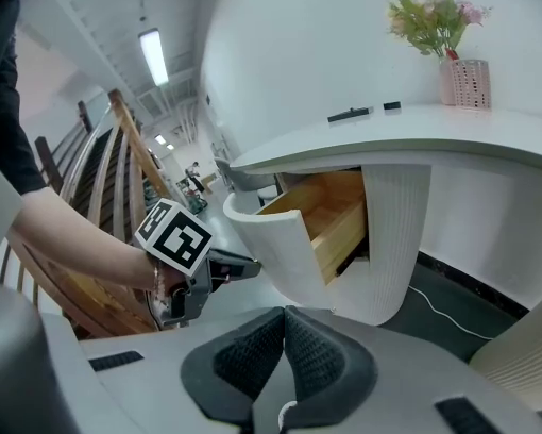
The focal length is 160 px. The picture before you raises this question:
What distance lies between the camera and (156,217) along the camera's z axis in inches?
6.68

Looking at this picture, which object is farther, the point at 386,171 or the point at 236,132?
the point at 236,132

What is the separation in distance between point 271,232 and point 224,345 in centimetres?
13.8

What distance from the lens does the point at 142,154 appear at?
186.4 cm

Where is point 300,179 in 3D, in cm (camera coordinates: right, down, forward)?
(8.4, -11.0, 45.5)

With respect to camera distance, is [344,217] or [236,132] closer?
[344,217]

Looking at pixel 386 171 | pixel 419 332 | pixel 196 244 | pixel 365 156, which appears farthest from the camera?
pixel 419 332

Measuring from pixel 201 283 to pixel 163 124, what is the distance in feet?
16.20

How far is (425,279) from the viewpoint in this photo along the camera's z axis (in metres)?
0.59

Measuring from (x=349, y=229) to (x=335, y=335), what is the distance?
0.23 metres

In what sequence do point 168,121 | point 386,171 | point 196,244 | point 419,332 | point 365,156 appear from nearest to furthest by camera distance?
point 365,156
point 196,244
point 386,171
point 419,332
point 168,121

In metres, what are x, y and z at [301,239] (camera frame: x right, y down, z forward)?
(0.036, 0.027, 0.187)

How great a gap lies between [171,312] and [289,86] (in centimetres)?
118.5

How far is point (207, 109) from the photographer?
9.324ft

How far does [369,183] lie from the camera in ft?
0.74

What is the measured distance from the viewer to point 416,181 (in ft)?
0.71

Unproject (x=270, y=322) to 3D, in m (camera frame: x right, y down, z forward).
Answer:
(-0.001, 0.065, 0.088)

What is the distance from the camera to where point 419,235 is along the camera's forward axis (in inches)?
11.85

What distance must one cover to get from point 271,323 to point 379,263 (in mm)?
346

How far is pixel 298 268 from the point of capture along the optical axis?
0.22 meters

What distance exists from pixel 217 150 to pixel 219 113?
127.9cm

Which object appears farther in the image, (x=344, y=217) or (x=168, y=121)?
(x=168, y=121)

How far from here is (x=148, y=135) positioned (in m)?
3.47
